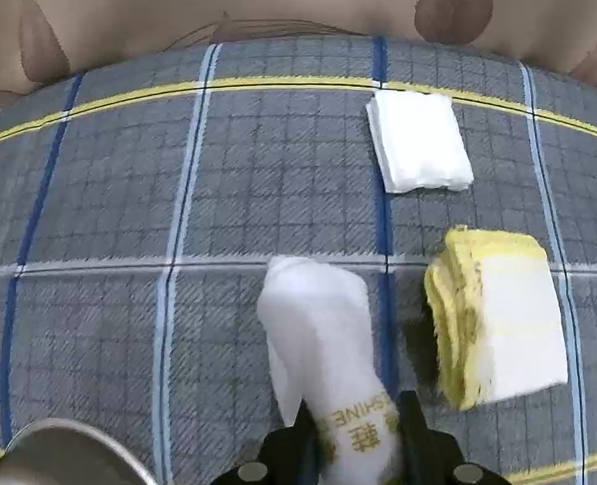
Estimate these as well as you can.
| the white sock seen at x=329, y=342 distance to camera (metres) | 0.11 |
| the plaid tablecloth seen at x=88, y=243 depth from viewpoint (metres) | 0.19 |
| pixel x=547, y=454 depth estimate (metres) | 0.13 |
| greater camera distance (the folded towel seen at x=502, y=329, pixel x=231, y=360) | pixel x=231, y=360 |
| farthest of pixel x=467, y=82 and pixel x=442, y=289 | pixel x=467, y=82 |
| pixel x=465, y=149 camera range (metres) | 0.20 |
